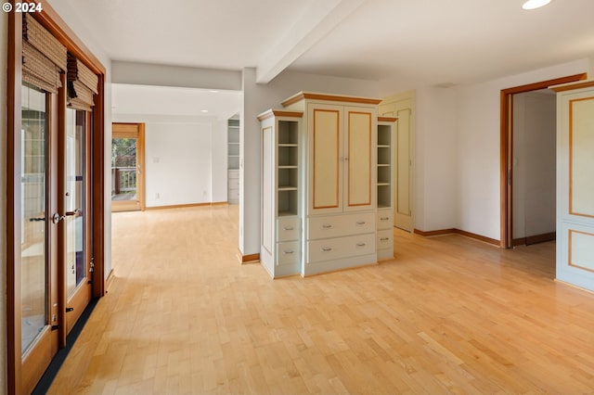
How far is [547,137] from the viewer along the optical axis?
515 cm

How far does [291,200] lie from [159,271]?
70.1 inches

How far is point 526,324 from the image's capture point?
8.55 feet

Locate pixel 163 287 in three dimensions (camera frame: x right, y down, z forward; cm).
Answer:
(-136, 92, 344)

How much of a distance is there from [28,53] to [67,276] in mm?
1594

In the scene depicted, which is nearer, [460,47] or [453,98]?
[460,47]

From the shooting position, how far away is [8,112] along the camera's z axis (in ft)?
4.89

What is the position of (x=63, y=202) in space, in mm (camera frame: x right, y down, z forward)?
(-1583, 35, 2287)

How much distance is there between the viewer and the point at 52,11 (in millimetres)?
1958

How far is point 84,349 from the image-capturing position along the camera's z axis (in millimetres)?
2285

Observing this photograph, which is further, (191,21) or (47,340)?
(191,21)

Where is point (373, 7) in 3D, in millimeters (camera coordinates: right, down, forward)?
(581, -1440, 2559)

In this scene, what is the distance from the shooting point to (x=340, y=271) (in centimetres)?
394

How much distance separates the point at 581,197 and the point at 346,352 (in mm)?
2897

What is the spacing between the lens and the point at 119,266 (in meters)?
4.10

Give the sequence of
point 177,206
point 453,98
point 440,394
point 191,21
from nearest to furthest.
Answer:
point 440,394
point 191,21
point 453,98
point 177,206

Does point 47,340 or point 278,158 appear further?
point 278,158

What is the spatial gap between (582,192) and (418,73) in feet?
7.76

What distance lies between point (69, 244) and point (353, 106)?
3071 millimetres

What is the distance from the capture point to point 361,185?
4016 mm

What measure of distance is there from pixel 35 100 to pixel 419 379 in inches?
109

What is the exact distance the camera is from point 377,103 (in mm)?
3986

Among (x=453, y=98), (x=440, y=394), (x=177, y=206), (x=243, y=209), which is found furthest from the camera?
(x=177, y=206)
